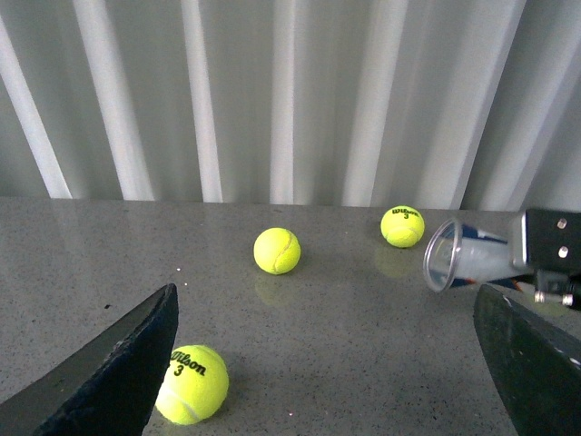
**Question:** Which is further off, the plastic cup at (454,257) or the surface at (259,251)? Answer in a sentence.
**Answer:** Depth comparison of the plastic cup at (454,257) and the surface at (259,251): the farther is the surface at (259,251).

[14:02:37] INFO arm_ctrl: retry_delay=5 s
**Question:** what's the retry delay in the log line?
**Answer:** 5 s

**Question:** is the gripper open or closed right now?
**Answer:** the gripper is open.

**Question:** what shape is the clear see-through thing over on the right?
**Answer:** a cylinder, lying sideways

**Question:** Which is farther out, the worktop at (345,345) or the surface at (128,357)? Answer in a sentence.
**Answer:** Of the worktop at (345,345) and the surface at (128,357), the more distant from the viewpoint is the worktop at (345,345).

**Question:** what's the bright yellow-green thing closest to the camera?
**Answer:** a tennis ball

